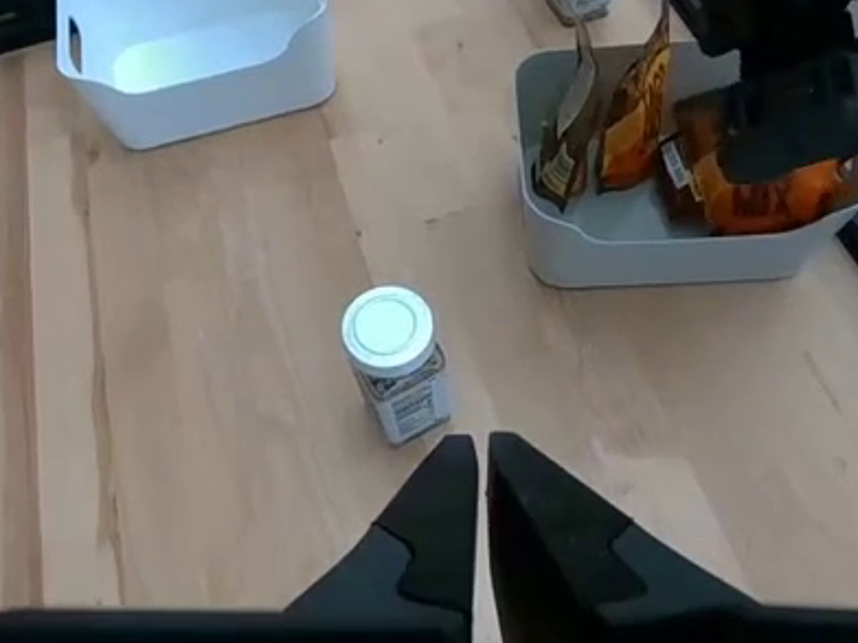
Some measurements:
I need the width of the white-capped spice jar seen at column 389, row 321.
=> 4.3 centimeters
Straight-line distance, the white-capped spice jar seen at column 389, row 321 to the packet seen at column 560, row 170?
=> 18.3 centimeters
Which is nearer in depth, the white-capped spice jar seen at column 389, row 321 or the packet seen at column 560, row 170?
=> the white-capped spice jar
